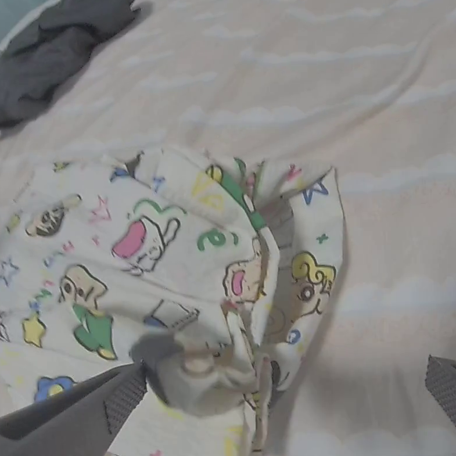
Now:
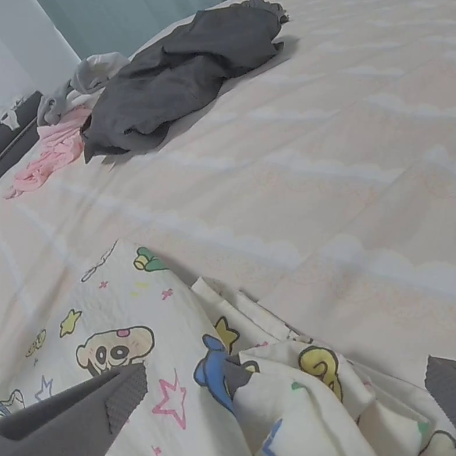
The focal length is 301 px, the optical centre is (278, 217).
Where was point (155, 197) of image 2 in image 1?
[55, 141]
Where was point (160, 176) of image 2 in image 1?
[56, 127]
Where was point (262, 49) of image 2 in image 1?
[122, 14]
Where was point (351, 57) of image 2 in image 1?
[194, 9]
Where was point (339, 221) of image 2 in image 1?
[189, 106]
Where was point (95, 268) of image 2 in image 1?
[22, 191]
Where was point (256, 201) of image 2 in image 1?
[134, 114]
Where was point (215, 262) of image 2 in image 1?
[112, 157]
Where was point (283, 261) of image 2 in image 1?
[157, 138]
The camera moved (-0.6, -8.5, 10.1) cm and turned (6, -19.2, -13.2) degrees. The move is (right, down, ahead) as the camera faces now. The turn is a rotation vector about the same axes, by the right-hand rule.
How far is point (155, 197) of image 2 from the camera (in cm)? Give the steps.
Same point in image 1: (55, 141)
Lens distortion: too large to triangulate
Estimated depth ≈ 29.5 cm
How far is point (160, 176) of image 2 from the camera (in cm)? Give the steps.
Same point in image 1: (56, 127)
Lens distortion: too large to triangulate
Estimated depth ≈ 31.9 cm
